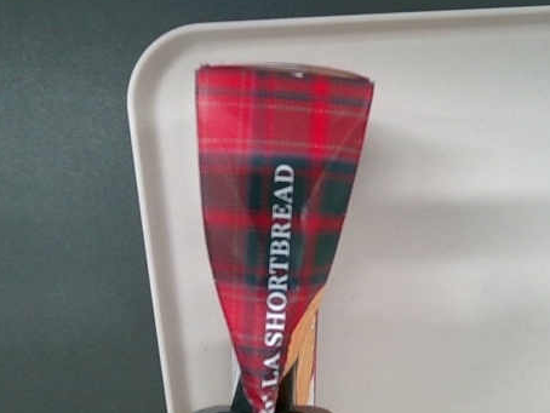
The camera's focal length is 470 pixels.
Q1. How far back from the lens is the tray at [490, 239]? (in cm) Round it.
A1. 23 cm.

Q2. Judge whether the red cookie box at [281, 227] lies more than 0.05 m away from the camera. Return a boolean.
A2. True

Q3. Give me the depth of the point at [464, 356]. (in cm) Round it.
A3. 24 cm.

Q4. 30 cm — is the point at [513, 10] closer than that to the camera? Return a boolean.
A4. True

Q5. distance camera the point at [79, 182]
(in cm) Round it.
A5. 22 cm.

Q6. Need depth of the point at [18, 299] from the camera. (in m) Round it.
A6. 0.23 m.

